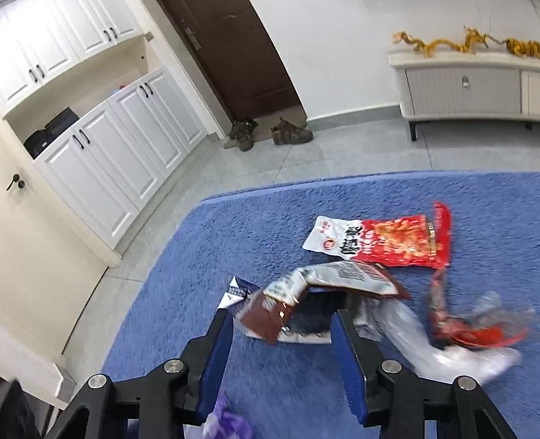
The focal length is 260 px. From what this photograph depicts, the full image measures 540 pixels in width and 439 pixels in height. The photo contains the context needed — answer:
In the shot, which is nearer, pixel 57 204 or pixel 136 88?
pixel 57 204

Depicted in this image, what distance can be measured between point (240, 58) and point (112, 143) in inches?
50.55

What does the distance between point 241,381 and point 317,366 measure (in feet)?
0.24

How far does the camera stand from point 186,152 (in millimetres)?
2226

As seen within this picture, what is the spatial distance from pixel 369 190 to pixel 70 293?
191.6cm

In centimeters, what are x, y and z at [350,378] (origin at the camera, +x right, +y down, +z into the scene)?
(2.8, 5.4, 7.6)

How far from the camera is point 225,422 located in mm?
151

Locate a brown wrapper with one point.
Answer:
(271, 313)

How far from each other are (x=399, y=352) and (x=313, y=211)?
0.20 m

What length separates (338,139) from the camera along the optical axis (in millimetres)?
1447

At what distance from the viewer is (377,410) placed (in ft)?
0.18

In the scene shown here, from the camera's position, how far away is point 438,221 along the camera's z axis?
20.7 centimetres

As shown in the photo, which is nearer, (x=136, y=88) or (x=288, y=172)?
(x=288, y=172)

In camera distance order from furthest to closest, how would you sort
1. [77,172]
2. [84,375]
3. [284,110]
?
1. [284,110]
2. [77,172]
3. [84,375]

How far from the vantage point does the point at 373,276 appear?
0.521ft

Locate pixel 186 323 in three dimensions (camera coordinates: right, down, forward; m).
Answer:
(-0.101, 0.121, 0.285)

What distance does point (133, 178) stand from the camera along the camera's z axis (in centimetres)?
176.2

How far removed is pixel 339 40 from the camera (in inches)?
45.54
